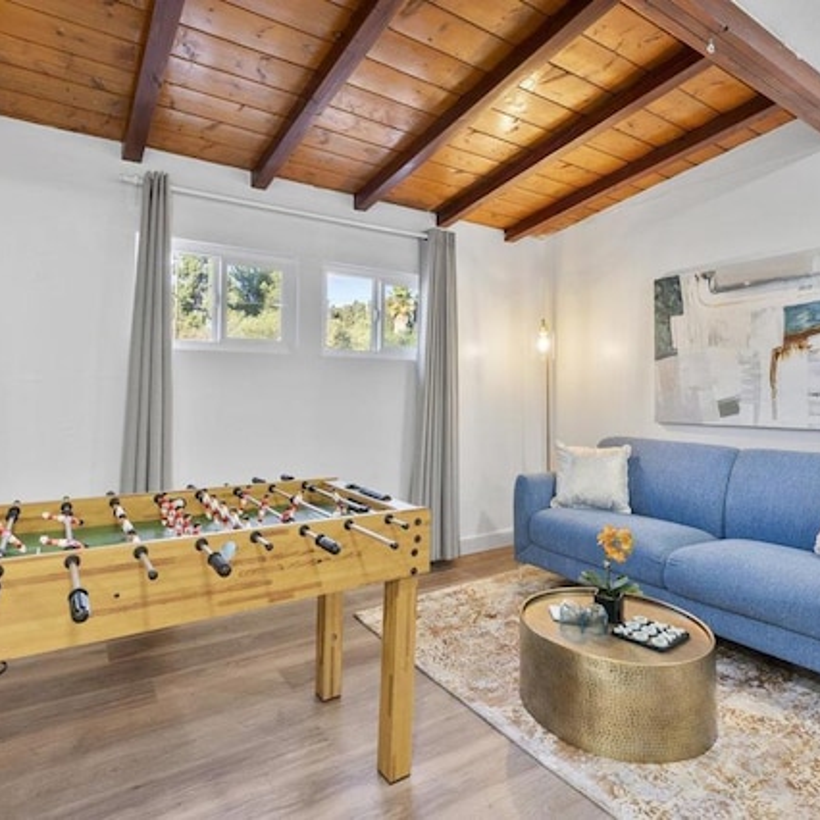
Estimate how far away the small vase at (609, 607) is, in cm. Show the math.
Edge pixels: (610, 590), (610, 625)
Actual size ≈ 13.0 cm
Size in pixels = 625 - 590 = 35 px
Focal length ≈ 550 px
Depth = focal length * actual size / size in pixels = 550 * 13.0 / 35 = 204.3 cm
